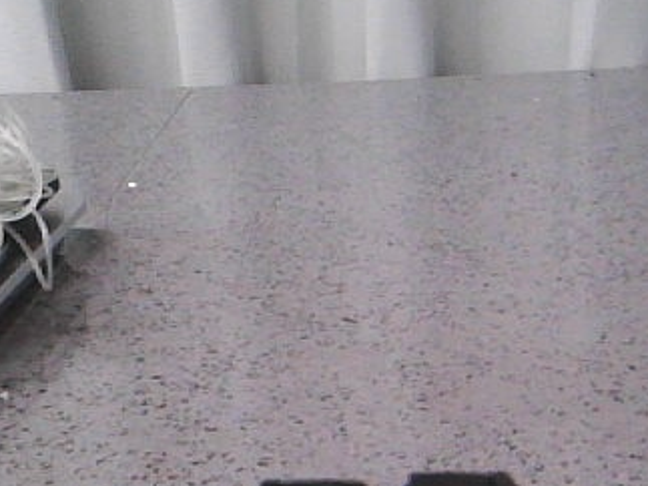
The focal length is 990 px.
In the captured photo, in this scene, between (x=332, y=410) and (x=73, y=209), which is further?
(x=73, y=209)

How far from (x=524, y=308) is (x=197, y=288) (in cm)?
13.0

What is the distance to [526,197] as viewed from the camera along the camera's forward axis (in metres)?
0.468

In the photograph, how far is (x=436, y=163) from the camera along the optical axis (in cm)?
52.3

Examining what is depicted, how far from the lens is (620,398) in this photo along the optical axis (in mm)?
305

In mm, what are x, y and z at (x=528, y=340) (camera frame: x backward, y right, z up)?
(-342, 72, -34)

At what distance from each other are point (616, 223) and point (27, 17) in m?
0.449

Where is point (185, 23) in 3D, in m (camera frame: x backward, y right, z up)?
(-0.697, -0.095, 0.152)

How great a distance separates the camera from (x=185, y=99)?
2.228 feet

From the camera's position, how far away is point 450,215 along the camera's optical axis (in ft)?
1.486

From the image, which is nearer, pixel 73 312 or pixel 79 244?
pixel 73 312

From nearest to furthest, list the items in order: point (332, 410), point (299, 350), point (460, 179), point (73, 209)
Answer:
point (332, 410)
point (299, 350)
point (73, 209)
point (460, 179)

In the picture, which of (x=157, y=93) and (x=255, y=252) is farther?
(x=157, y=93)

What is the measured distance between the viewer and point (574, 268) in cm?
39.3

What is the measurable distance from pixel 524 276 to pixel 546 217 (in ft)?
0.204

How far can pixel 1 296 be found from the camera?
35.4 centimetres

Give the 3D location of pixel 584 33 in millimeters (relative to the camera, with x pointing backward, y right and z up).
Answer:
(-690, 182, 146)

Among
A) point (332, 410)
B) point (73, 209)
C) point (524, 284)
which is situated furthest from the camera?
point (73, 209)

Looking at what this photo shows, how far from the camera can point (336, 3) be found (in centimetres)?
71.6

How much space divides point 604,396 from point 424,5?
435 millimetres

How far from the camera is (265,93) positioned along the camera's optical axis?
2.241 ft

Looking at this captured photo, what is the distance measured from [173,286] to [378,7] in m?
0.350

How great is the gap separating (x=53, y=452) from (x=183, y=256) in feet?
0.477
